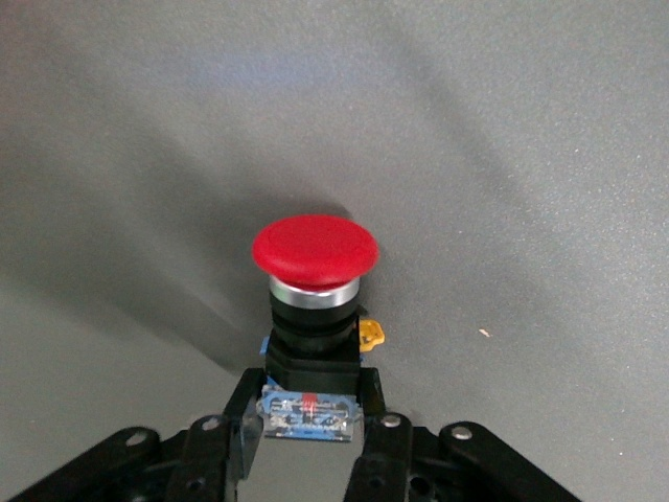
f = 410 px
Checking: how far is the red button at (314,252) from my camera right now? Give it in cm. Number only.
11

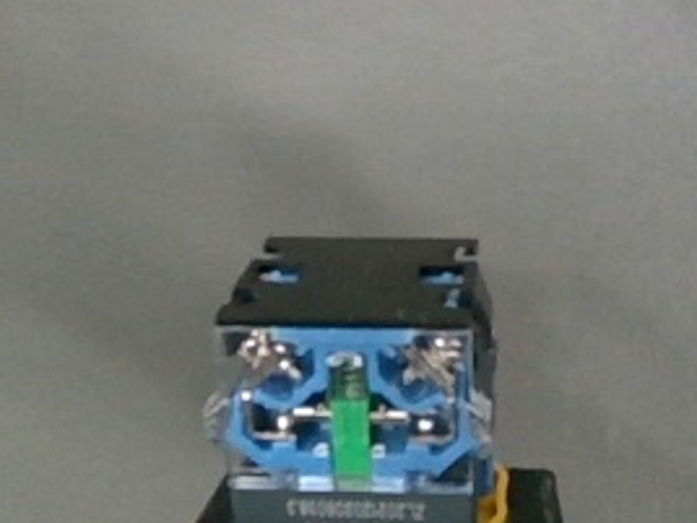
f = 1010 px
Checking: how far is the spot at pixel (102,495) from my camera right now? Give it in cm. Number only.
24

